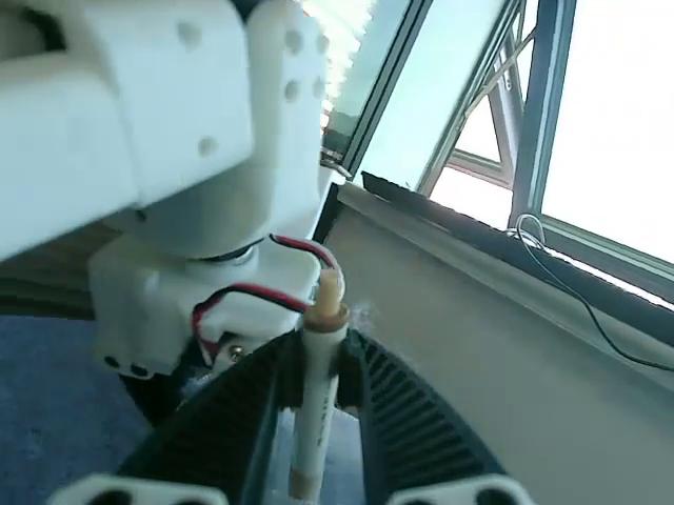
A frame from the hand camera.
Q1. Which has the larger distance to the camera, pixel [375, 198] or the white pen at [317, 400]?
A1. Pixel [375, 198] sits farther back.

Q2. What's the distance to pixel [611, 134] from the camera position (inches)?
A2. 27.4 in or so.

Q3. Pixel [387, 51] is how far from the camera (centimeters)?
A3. 59.0 cm from the camera.

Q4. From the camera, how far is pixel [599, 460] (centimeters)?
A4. Looks like 39.4 cm.

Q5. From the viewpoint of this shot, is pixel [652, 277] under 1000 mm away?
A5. yes

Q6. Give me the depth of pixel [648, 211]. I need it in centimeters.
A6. I'd say 68.0 cm.

